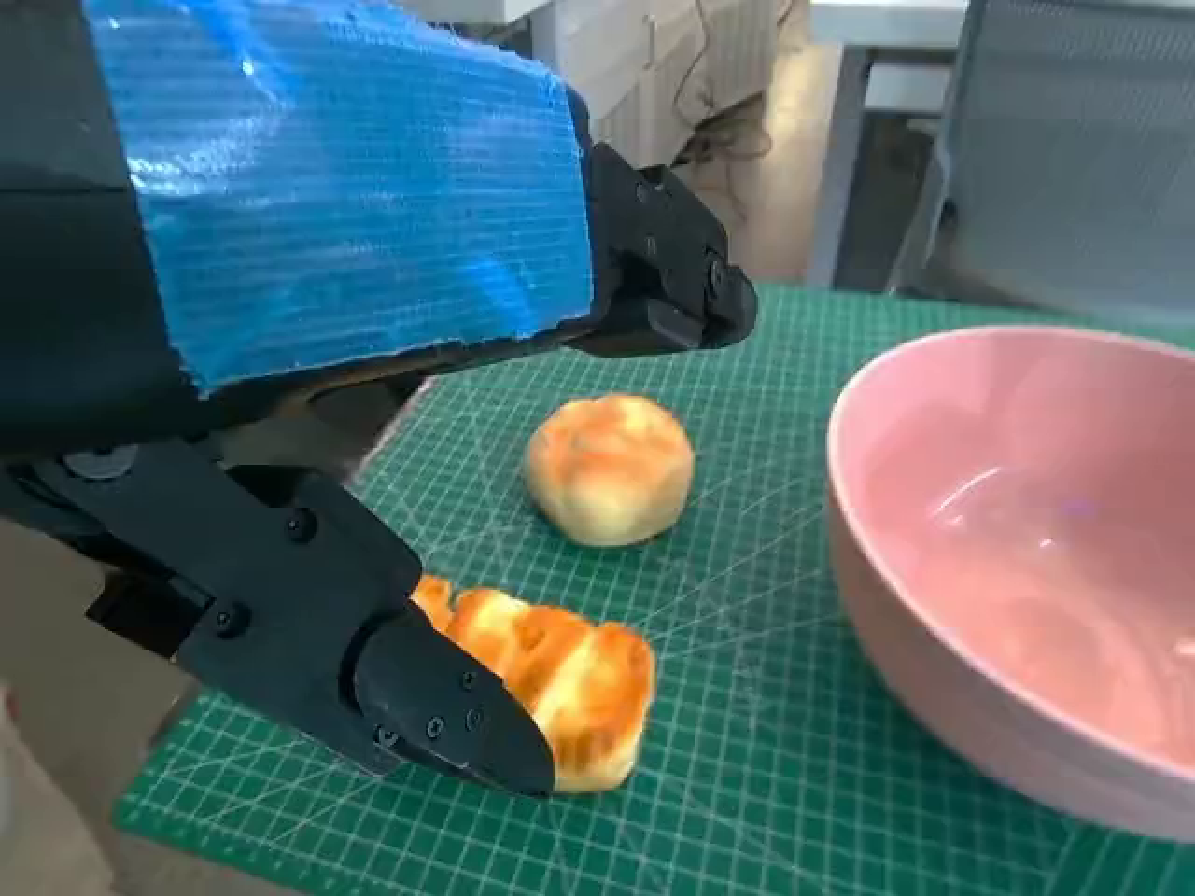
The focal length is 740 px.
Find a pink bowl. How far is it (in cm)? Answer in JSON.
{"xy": [1016, 560], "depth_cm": 31.6}
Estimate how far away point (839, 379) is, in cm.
43.4
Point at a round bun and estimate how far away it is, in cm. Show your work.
Pixel: (609, 465)
Opposite edges: (526, 485), (696, 456)
Size in the image = √((696 - 526)² + (485 - 456)²) = 172 px
Physical size ≈ 7.8 cm
Depth = focal length · physical size / size in the image = 740 · 7.8 / 172 = 33.6 cm
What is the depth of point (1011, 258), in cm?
99.6
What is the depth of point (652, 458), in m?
0.320
